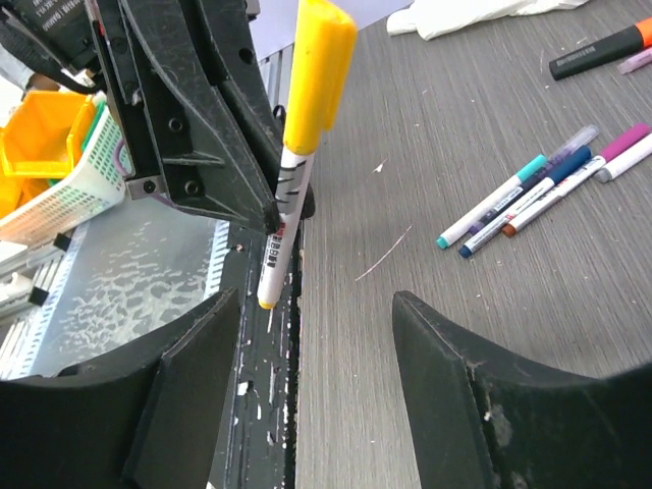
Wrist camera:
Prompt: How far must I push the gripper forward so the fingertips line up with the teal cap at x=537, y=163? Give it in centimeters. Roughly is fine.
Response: 21 cm

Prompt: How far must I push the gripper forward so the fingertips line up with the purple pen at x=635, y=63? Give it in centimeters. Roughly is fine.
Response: 28 cm

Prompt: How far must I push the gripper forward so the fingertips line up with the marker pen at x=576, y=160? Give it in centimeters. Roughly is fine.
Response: 19 cm

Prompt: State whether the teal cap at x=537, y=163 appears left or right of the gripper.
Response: right

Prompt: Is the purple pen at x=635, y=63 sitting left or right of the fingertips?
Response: right

